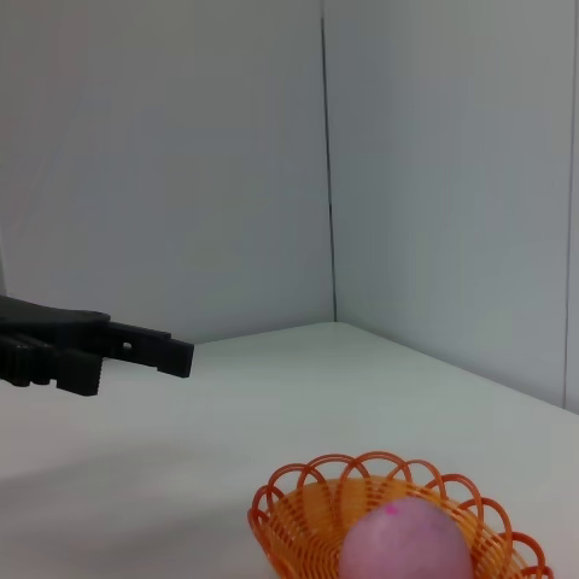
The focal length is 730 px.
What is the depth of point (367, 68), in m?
0.82
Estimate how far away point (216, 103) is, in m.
0.85
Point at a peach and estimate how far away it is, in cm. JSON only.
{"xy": [407, 541], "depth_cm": 34.3}
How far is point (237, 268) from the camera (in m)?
0.90
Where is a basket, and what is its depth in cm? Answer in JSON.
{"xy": [297, 495], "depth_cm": 43.6}
